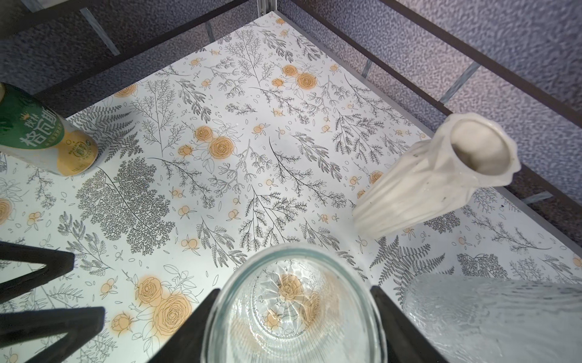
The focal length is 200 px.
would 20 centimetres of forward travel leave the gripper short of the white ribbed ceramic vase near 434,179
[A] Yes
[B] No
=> B
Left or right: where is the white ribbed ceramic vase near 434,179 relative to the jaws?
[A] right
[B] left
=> A
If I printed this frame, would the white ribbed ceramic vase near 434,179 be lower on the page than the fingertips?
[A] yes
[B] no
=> B
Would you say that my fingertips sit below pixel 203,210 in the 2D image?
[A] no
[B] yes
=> B
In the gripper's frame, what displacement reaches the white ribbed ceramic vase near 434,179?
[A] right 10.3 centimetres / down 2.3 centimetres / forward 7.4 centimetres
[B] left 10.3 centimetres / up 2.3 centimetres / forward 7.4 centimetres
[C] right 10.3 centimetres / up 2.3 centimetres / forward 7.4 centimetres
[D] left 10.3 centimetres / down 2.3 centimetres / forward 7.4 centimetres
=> C
